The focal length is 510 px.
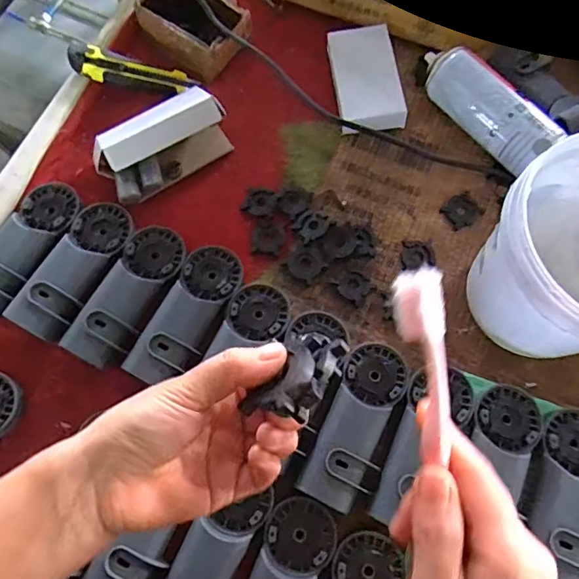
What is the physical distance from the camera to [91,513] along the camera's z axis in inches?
9.34

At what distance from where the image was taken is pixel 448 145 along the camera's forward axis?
0.613 m

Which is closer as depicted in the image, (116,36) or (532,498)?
(532,498)

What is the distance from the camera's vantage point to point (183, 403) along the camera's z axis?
0.804 feet

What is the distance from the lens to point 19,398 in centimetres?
51.2

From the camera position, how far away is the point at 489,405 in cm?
50.7

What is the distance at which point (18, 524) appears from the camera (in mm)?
232

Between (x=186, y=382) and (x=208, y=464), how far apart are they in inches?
2.33

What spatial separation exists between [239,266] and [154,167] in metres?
0.159

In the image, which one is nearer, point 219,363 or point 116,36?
point 219,363

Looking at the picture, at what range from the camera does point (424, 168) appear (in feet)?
1.990

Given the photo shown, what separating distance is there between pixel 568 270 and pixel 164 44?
54.0cm

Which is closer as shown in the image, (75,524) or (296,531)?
(75,524)

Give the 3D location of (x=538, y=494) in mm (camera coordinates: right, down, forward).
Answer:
(226, 186, 465)

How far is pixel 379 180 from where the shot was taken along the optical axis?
24.01 inches

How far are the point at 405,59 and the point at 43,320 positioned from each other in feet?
1.730

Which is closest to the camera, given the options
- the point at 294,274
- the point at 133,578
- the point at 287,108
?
the point at 133,578

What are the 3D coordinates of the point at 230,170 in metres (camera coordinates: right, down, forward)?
(-0.072, -0.144, 0.618)

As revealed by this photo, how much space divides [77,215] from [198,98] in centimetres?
18.8

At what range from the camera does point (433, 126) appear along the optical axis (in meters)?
0.622

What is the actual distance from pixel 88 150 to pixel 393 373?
43.8 centimetres

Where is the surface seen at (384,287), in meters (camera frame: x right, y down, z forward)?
(0.106, -0.003, 0.572)

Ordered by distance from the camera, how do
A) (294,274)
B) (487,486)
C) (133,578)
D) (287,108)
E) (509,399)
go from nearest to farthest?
(487,486), (133,578), (509,399), (294,274), (287,108)
